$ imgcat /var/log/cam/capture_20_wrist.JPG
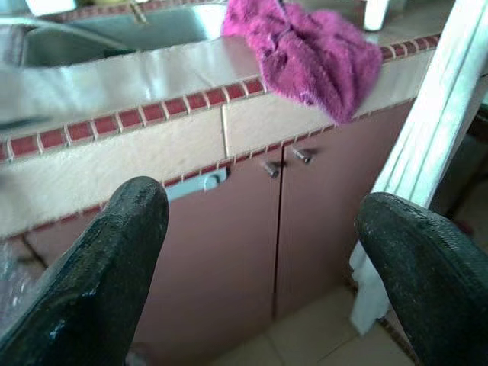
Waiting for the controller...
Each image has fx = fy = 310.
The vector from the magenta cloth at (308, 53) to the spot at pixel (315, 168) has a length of 22.8cm.
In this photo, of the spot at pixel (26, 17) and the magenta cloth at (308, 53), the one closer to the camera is the magenta cloth at (308, 53).
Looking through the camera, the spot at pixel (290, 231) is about 59.1cm away.
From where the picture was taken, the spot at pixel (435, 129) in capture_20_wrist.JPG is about 42.1cm away.
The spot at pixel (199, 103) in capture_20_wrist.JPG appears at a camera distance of 27.6cm.
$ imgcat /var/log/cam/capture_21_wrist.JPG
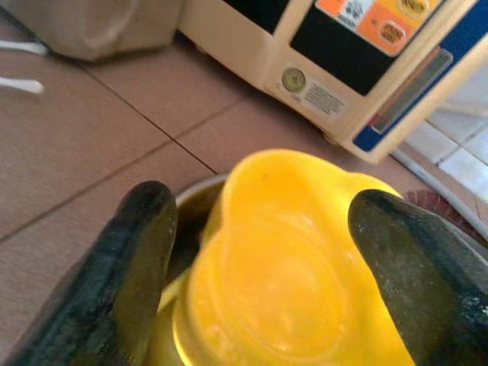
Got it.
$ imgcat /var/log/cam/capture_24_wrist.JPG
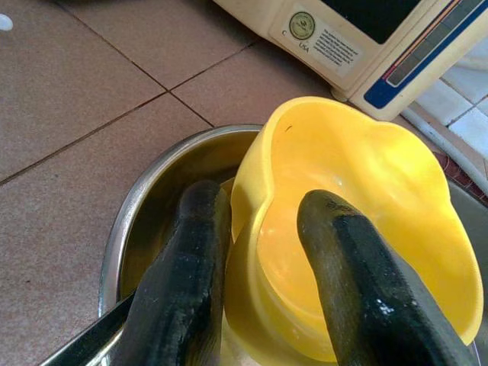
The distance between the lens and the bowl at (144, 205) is 11.4cm.
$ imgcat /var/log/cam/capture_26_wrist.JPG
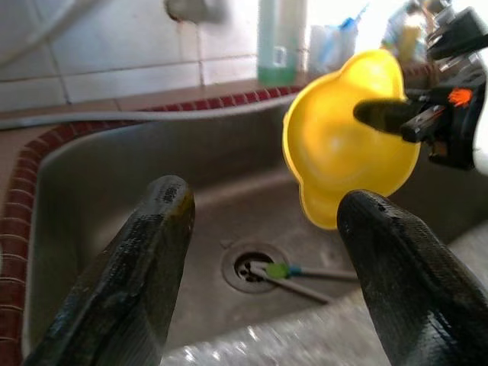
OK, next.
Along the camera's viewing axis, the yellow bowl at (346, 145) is 28.4cm out.
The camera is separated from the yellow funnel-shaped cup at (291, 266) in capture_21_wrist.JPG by 16.4cm.
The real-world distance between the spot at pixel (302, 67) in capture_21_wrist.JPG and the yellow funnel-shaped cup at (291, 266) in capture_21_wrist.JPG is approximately 15.5cm.
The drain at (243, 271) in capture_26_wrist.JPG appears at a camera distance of 38.5cm.
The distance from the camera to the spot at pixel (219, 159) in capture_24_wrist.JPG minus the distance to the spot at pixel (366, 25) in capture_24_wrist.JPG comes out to -5.7cm.
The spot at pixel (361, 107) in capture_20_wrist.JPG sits 37.4cm from the camera.
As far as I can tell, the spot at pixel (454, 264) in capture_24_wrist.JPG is 14.0cm from the camera.
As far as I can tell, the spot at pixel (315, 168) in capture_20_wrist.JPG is 49.9cm from the camera.
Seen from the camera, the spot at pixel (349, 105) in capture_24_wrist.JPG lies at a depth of 25.6cm.
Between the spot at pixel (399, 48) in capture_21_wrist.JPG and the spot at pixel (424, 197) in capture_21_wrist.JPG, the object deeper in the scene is the spot at pixel (424, 197) in capture_21_wrist.JPG.
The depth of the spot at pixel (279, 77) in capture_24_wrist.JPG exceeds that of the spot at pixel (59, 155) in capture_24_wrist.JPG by 12.0cm.
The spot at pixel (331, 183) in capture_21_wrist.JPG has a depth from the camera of 16.5cm.
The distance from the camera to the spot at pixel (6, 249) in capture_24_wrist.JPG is 10.9cm.
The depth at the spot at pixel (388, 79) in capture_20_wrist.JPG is 36.8cm.
